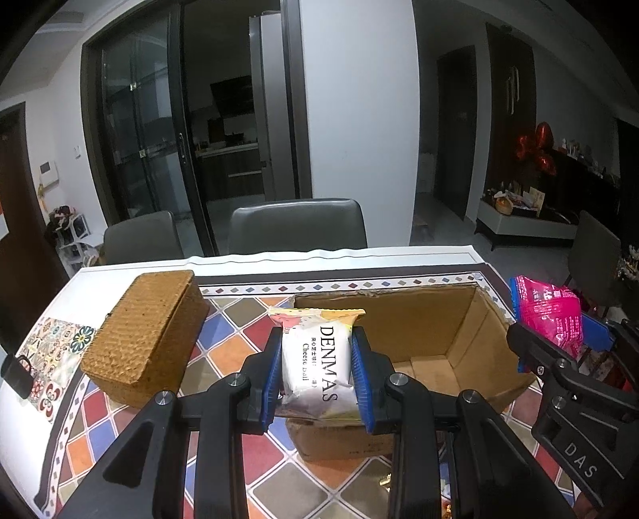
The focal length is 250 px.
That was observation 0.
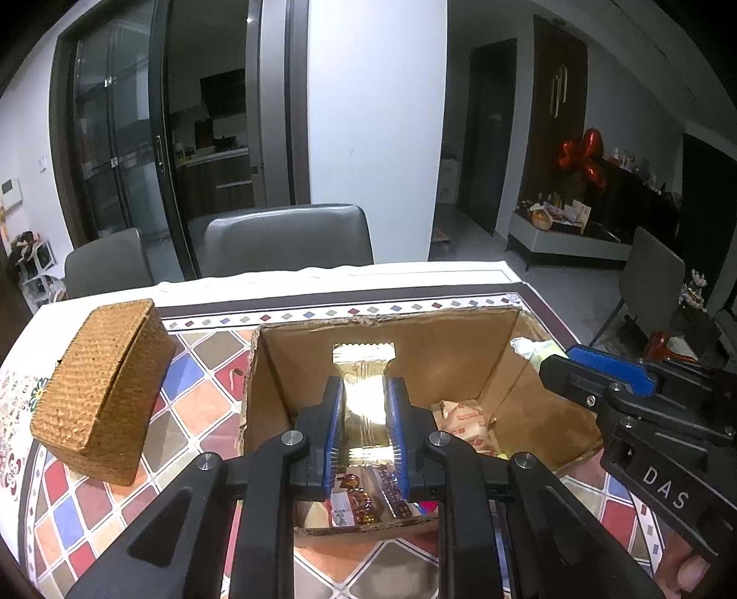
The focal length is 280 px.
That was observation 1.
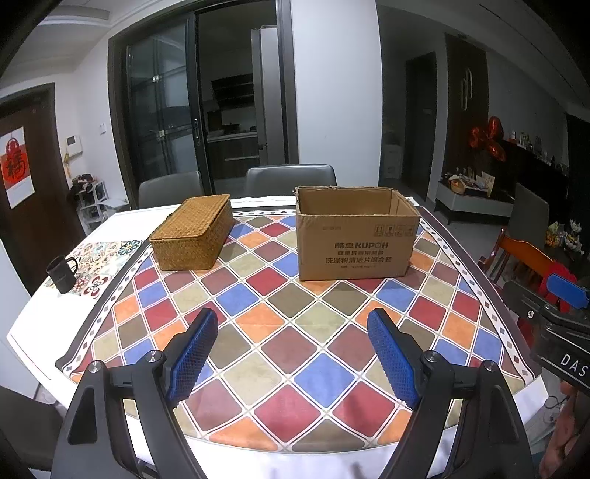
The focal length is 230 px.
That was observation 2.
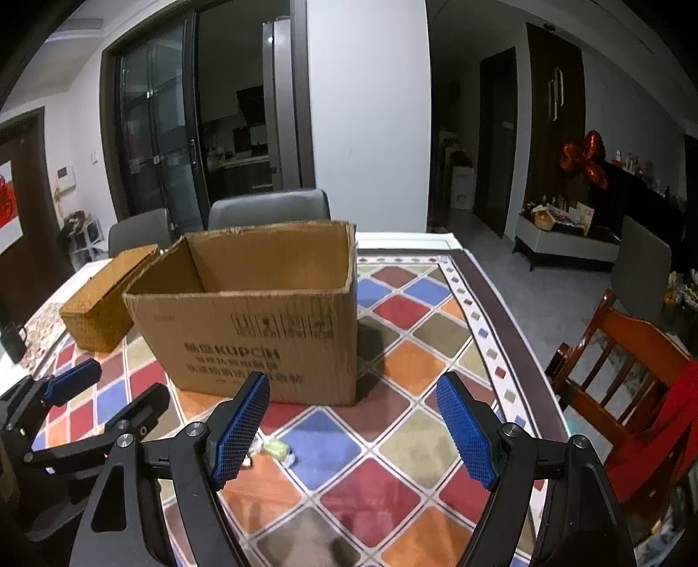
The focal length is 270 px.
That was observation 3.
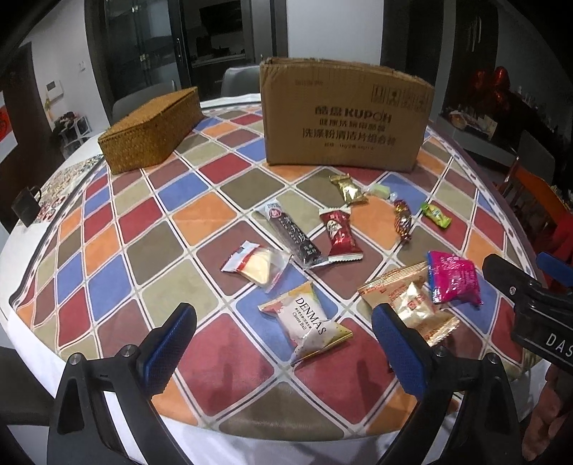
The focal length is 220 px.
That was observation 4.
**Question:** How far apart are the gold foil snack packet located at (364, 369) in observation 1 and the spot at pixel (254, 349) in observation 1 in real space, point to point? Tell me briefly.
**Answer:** Estimated: 10 centimetres.

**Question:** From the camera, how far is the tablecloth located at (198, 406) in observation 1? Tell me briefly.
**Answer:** 31 centimetres, roughly.

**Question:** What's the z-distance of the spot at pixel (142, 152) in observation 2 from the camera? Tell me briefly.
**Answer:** It's 155 centimetres away.

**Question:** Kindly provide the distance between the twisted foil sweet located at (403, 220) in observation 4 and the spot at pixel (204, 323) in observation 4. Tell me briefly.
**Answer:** Just about 23 centimetres.

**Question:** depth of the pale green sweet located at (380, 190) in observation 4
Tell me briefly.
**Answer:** 26 centimetres.

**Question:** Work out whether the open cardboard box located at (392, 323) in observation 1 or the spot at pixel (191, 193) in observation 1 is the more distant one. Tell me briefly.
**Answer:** The spot at pixel (191, 193) in observation 1.

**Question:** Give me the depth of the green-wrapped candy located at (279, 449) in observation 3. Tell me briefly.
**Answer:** Roughly 22 centimetres.

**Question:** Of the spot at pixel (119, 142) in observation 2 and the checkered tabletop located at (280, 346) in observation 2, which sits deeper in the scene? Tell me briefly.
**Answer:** It would be the spot at pixel (119, 142) in observation 2.

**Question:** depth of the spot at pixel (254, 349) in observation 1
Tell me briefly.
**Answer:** I'd say 19 centimetres.

